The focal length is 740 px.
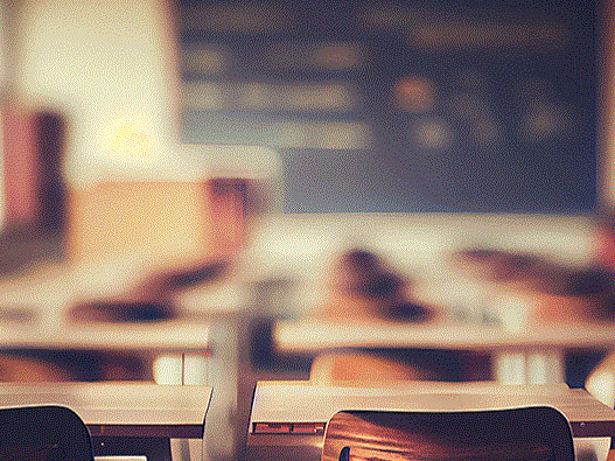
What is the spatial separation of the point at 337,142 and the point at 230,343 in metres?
4.31

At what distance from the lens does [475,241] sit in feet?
21.5

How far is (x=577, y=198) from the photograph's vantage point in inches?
255

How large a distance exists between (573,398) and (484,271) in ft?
12.6

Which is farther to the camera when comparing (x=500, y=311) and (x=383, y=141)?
(x=383, y=141)

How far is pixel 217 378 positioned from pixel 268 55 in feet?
15.0

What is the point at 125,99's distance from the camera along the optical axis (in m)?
6.76

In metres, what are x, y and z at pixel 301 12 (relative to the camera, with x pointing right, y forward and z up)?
(-0.05, 6.53, 1.92)

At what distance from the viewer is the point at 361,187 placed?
6.57m

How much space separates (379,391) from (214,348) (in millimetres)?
943

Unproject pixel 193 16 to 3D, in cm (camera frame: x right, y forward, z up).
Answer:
(-101, 659, 189)

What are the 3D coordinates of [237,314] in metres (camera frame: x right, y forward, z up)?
(-0.24, 2.51, -0.28)

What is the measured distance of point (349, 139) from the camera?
21.6ft

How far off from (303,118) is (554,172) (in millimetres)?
2246

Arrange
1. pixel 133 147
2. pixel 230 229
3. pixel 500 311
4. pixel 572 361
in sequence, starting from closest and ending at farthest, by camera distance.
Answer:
pixel 572 361 → pixel 500 311 → pixel 230 229 → pixel 133 147

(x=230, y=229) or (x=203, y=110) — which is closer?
(x=230, y=229)

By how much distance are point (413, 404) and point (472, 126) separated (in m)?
5.36

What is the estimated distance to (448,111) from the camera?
21.5 feet

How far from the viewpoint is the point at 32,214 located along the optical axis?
20.9ft

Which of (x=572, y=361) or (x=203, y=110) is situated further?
(x=203, y=110)

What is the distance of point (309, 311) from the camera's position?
2.90 m

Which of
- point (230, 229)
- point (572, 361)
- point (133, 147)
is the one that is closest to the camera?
point (572, 361)

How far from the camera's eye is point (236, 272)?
449 centimetres
